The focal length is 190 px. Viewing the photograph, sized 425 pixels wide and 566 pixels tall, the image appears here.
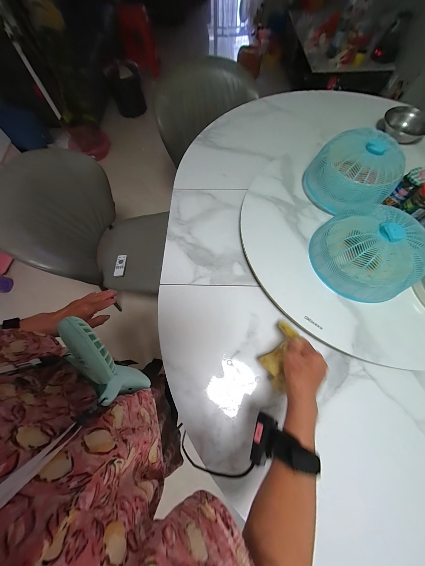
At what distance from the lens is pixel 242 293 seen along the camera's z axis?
1.674ft

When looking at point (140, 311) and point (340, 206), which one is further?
point (140, 311)

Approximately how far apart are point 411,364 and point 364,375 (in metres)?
0.094

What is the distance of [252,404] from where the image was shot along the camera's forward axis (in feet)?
1.362

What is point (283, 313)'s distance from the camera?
472 millimetres

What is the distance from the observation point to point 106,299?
0.458 m

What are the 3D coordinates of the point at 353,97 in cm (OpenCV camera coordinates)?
(55.3, -72.8, 75.5)

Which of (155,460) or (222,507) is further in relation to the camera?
(155,460)

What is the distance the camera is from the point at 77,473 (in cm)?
13.5

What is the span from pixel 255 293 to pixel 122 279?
25.27 inches

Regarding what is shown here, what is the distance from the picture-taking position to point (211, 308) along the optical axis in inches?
19.53

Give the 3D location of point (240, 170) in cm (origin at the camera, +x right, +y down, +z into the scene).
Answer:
(9.6, -38.8, 66.2)

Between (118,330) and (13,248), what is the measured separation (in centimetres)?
80.2

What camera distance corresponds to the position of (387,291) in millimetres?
428

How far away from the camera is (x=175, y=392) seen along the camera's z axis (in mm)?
431

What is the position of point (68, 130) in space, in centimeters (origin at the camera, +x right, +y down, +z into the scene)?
(-133.1, -141.3, 178.8)

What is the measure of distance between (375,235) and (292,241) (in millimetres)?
174

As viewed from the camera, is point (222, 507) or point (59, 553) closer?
point (59, 553)

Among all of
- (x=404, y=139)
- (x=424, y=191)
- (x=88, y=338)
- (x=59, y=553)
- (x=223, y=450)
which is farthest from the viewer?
(x=404, y=139)

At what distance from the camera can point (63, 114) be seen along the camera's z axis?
5.475 feet

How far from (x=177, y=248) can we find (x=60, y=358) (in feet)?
1.297

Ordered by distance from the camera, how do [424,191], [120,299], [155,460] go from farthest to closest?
[120,299] → [424,191] → [155,460]

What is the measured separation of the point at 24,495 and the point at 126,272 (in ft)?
2.764
